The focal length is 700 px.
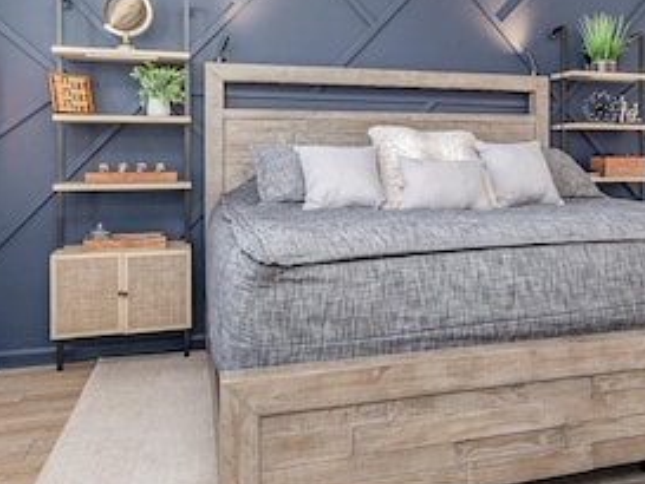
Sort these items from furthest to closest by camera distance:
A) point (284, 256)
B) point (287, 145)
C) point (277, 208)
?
point (287, 145), point (277, 208), point (284, 256)

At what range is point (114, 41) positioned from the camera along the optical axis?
3.80m

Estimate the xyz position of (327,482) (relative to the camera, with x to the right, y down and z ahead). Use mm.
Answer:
(28, 579, 1827)

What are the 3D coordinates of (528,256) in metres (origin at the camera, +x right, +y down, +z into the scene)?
(0.59, 0.04, 1.95)

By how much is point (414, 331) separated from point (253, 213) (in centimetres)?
105

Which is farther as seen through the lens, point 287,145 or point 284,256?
point 287,145

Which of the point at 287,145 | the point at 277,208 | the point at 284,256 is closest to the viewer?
the point at 284,256

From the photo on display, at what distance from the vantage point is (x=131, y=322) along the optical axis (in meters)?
3.59

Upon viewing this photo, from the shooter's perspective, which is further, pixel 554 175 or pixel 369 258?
pixel 554 175

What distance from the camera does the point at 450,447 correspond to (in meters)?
1.88

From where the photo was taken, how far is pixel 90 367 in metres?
3.84

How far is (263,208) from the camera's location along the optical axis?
3.00 m

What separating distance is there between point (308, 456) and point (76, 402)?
5.88 feet

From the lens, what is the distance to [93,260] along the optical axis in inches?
139

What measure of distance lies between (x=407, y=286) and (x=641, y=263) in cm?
74

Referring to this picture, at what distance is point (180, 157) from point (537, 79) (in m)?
2.17

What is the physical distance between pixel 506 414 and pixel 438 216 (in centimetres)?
76

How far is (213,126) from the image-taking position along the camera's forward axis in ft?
12.6

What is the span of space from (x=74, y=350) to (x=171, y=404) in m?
0.99

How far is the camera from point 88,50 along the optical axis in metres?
3.54

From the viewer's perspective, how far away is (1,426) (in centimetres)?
306

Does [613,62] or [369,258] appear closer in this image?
[369,258]

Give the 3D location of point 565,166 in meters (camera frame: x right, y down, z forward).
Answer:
(1.36, -0.42, 3.69)
